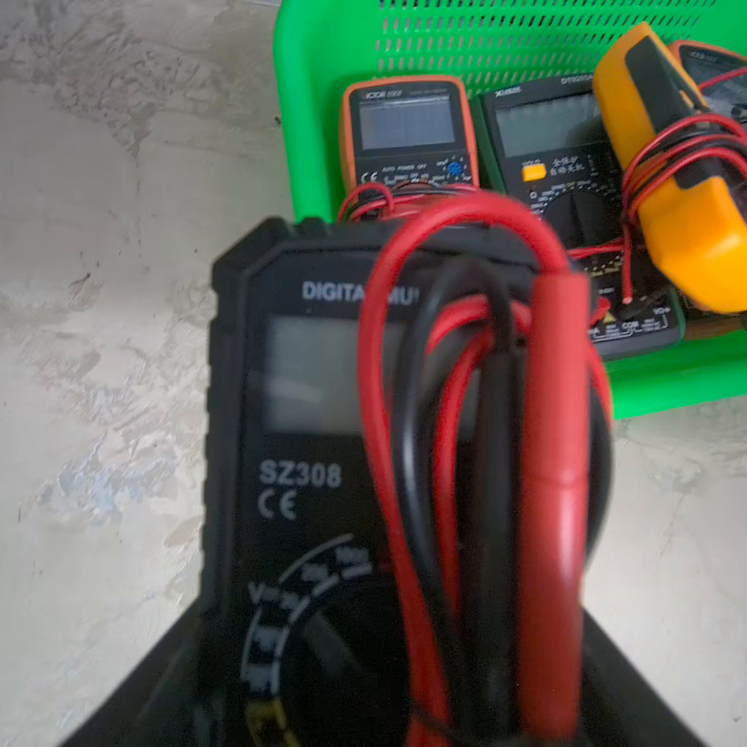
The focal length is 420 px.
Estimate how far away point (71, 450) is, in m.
0.254
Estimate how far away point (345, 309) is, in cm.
7.7
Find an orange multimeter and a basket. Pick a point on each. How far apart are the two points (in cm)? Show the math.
Orange multimeter: pixel (408, 136), depth ≈ 23.9 cm
Basket: pixel (498, 42), depth ≈ 27.1 cm
Gap across the image ≈ 9.5 cm
Depth gap = 27.1 − 23.9 = 3.2 cm
Total distance = √(gap across the image² + depth gap²) = √(9.5² + 3.2²) = 10.0 cm
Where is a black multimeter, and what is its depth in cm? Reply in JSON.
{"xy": [548, 157], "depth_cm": 23.7}
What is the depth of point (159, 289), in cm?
27.8
